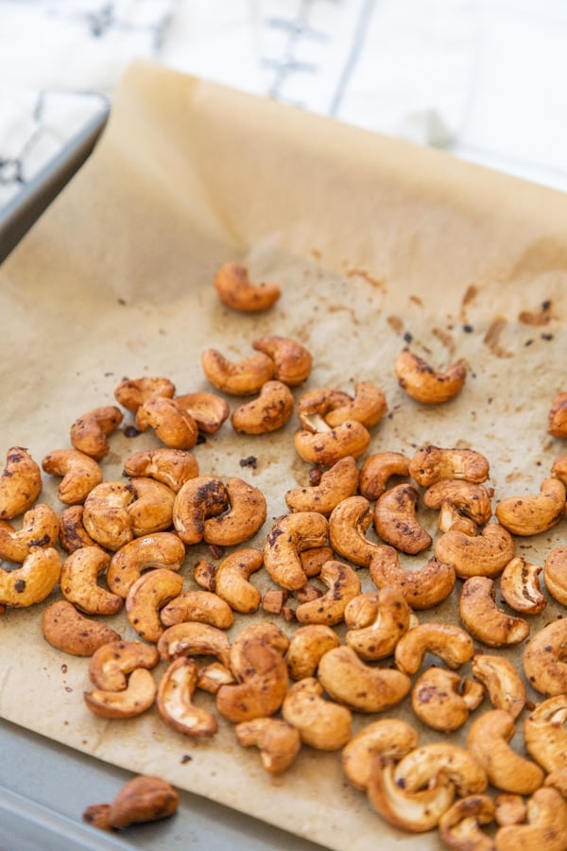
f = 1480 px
Guess how far the cashew nut @ 361,682 is from the lens. Round it. Reply in plain English. It's about 44 cm away.
I need to know: is the point at 403,511 over 21 cm from the camera? True or false? True.
How far is the cashew nut @ 361,682 located from the point at 403,511? Round it. Reply in plain English. My estimate is 7 cm.
Straight-line distance, the point at 174,472 to the point at 83,592? Round it. Reply in plain English. 6 cm
Quick one: depth of the point at 541,667? Round it. Reply in plain English. Looks like 45 cm.
